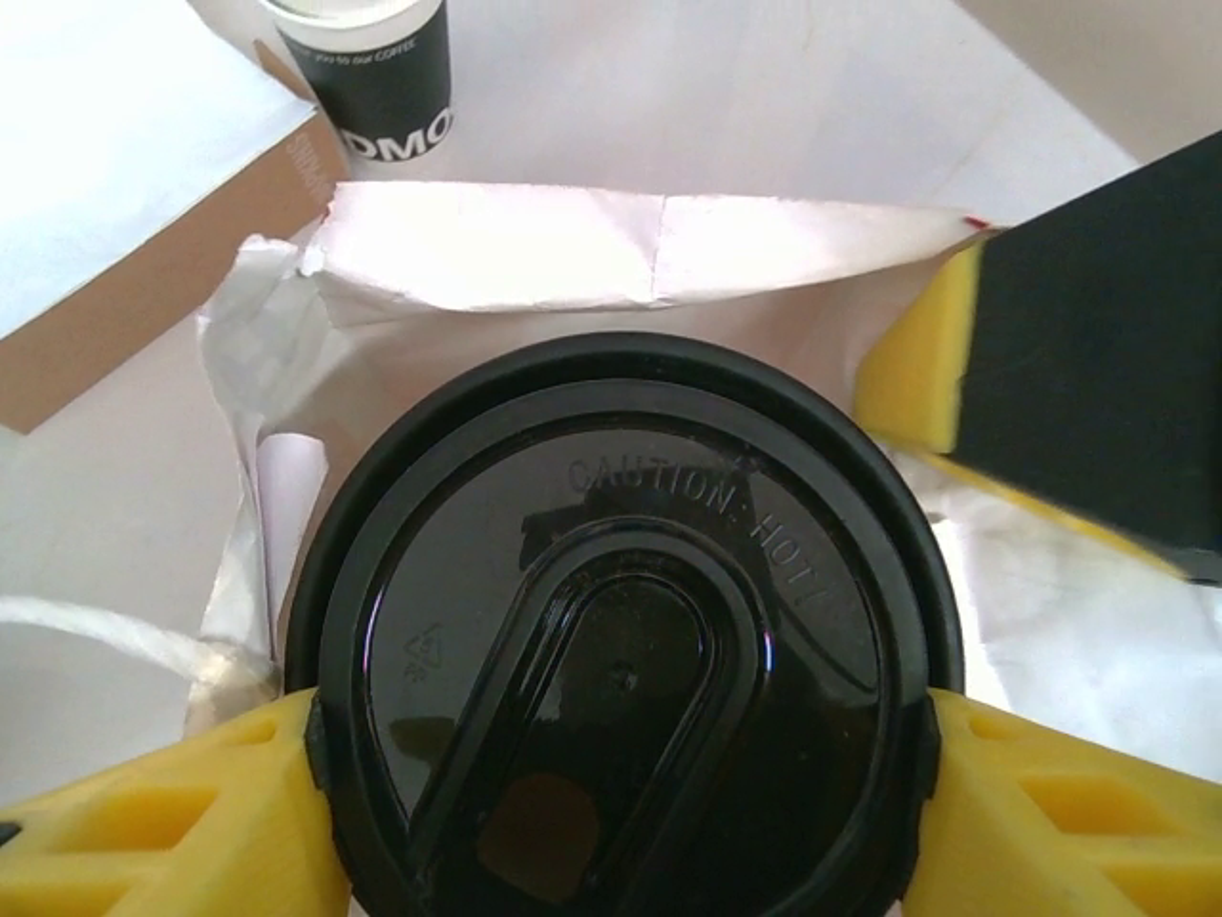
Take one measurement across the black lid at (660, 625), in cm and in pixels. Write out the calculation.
True size ≈ 8.1 cm
Opposite edges: (291, 625), (955, 625)
Apparent size = 955 - 291 = 664 px
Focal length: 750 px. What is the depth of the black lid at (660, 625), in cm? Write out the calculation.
Depth = focal length · true size / apparent size = 750 · 8.1 / 664 = 9.1 cm
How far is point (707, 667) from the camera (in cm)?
8.8
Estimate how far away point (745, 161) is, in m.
0.430
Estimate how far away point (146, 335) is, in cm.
36.9
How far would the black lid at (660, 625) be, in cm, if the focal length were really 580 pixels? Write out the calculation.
Depth = focal length · true size / apparent size = 580 · 8.1 / 664 = 7.1 cm
